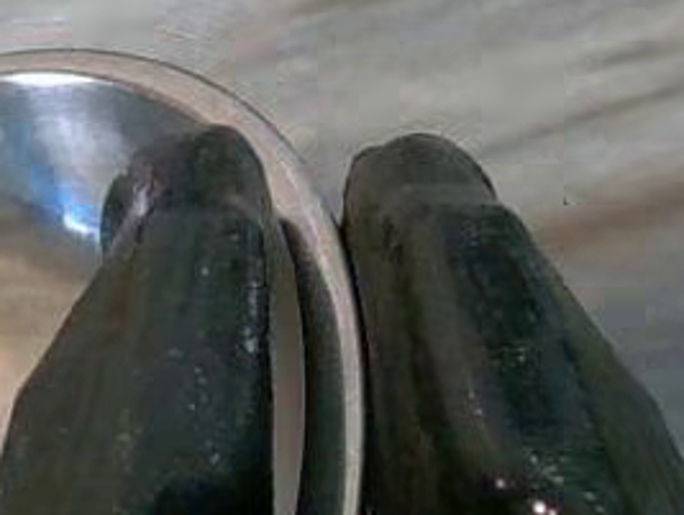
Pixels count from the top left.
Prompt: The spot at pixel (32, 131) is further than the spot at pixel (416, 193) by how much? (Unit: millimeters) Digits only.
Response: 64

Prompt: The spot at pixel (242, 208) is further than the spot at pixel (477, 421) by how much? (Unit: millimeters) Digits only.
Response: 21

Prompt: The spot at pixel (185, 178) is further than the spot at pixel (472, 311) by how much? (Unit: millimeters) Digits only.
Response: 23

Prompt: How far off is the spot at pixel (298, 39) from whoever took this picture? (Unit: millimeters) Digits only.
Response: 184

